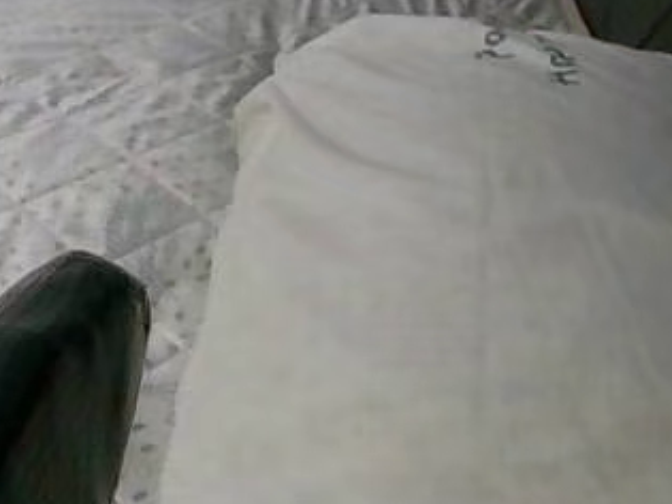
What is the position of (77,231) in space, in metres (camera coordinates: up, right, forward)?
(0.015, -0.191, 0.654)

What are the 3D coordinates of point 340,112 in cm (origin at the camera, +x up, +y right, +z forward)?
(8.3, 0.3, 51.7)

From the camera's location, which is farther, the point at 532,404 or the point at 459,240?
the point at 459,240

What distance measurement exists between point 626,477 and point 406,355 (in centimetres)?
9.5

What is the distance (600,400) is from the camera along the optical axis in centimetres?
32.5

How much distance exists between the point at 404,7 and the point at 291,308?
63.1 centimetres

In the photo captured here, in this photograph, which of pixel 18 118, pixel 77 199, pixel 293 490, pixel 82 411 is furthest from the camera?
pixel 18 118

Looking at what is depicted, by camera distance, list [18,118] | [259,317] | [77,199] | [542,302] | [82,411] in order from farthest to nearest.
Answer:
[18,118] → [77,199] → [259,317] → [542,302] → [82,411]

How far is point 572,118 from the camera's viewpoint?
1.574ft

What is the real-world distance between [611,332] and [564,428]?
0.173 ft

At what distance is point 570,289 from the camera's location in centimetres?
36.5

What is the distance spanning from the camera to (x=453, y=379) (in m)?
0.337

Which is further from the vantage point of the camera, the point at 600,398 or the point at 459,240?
the point at 459,240

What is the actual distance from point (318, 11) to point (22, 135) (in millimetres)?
348

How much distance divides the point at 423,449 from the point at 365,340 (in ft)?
0.195

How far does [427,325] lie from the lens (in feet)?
1.174

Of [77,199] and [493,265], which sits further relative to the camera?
[77,199]

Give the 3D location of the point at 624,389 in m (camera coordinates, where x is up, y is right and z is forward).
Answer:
(-0.053, 0.110, 0.328)

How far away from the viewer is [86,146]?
73.8 cm

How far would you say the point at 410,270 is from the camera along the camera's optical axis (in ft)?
1.263

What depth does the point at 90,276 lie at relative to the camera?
3.59 inches

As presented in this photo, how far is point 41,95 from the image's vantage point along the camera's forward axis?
2.617 ft

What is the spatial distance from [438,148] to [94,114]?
42.1 cm
